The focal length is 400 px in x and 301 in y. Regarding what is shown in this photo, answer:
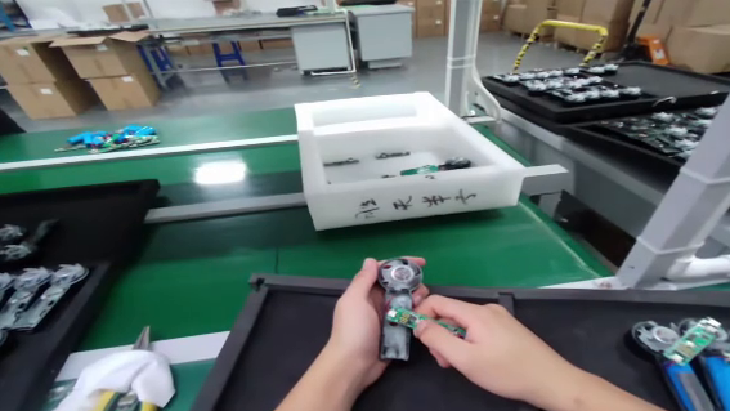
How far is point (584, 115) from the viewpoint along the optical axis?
0.916 m

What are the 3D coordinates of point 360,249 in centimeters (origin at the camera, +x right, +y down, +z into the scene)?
(-0.6, 9.0, 61.1)

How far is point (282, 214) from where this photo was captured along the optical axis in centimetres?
71.6

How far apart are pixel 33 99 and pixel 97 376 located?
4.439 m

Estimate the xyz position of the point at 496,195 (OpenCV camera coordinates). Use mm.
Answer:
(202, -20, 612)

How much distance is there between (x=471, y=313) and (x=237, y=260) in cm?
38.7

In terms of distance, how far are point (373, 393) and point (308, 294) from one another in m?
0.152

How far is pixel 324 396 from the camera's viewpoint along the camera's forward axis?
0.981ft

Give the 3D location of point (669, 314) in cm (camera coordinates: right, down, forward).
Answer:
(30.9, 14.7, 39.0)

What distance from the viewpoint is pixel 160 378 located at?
0.389m

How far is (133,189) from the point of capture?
72.6 centimetres

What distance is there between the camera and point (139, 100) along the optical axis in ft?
12.136

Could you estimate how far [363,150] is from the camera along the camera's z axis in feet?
2.604

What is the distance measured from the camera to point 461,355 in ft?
0.972

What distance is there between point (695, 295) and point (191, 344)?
0.542 metres

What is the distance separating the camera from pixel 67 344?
444 mm

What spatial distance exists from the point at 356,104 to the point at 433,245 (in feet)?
1.857

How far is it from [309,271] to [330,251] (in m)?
0.061
